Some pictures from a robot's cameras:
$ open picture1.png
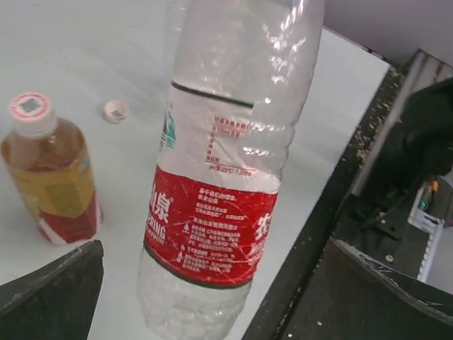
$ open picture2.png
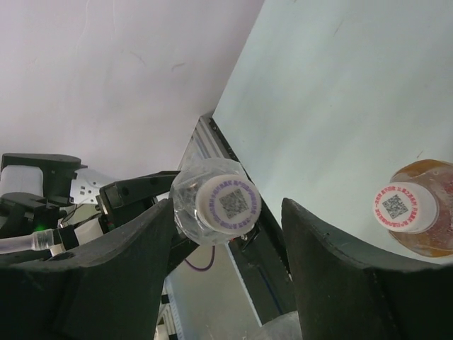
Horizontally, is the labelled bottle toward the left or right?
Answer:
right
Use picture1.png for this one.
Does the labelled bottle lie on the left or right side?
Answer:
left
